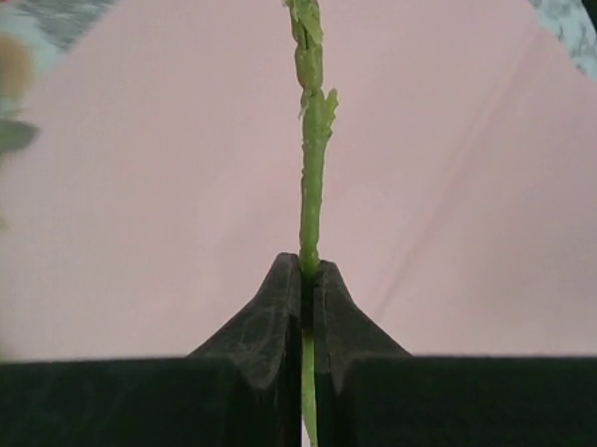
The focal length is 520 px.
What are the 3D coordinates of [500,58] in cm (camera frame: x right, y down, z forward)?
(17.3, -14.2, 44.1)

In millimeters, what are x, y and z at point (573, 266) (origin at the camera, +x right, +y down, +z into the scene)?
(241, 37, 455)

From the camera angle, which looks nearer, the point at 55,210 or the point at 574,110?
the point at 55,210

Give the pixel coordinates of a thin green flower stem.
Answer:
(309, 148)

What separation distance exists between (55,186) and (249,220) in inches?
4.70

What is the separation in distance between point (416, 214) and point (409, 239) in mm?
20

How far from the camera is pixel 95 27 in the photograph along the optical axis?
320 millimetres

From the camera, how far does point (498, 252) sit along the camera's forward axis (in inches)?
16.73

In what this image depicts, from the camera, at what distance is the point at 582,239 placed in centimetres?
46.2

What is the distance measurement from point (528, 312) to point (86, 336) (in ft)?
1.107

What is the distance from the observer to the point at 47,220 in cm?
30.4

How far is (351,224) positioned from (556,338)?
214mm

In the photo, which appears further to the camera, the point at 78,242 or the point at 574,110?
the point at 574,110

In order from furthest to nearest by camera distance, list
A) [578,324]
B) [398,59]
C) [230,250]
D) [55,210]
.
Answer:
[578,324]
[398,59]
[230,250]
[55,210]

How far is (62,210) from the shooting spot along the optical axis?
0.307 m

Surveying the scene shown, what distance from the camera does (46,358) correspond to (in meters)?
0.299

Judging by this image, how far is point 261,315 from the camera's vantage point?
99mm

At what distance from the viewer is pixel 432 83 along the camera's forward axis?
41.1 cm
